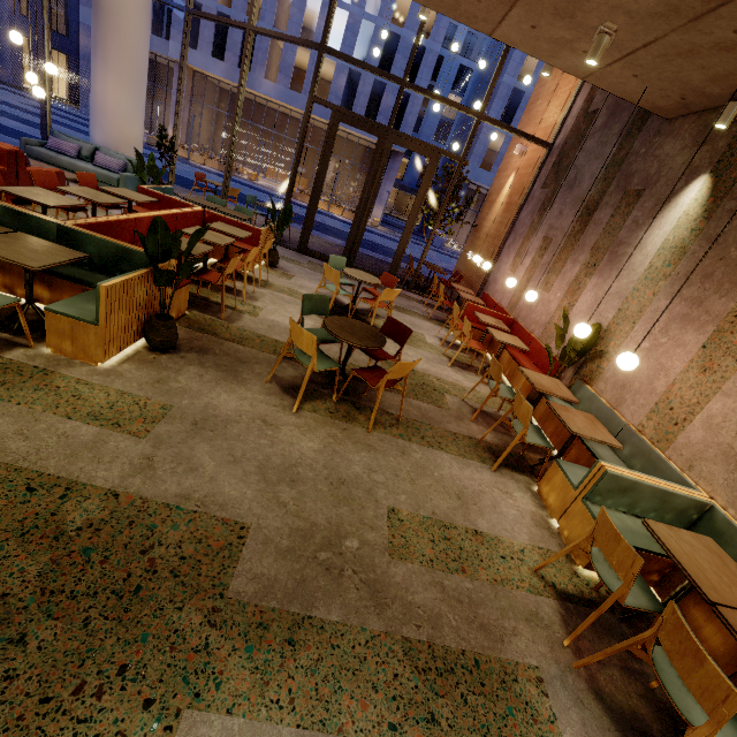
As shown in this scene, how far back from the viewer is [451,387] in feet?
18.9

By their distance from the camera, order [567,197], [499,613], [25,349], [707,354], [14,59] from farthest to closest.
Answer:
[14,59] > [567,197] > [707,354] > [25,349] > [499,613]

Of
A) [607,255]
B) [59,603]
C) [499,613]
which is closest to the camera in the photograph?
[59,603]

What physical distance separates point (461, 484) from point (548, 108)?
11401 mm

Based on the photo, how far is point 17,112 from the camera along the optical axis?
18500mm

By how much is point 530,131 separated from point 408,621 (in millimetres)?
13194

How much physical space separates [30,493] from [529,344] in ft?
24.2

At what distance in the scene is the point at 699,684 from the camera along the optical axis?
1.82m

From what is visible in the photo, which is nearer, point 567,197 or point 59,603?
point 59,603

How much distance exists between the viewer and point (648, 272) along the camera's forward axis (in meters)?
5.07

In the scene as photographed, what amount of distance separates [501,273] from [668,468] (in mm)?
7011

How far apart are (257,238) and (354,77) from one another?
102 ft

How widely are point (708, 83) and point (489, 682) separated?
6.59 m

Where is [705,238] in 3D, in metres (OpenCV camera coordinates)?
(4.02, -1.55, 4.40)

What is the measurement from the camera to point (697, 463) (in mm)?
3715

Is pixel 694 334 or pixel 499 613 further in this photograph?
pixel 694 334

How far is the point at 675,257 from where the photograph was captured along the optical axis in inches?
186

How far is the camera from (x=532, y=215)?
914 centimetres

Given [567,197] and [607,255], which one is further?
[567,197]

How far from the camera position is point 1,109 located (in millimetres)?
17391

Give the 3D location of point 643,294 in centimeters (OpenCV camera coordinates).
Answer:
(376, -102, 505)

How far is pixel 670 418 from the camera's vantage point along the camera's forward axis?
412 centimetres

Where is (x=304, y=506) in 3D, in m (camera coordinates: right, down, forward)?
(-0.49, 1.05, 2.82)
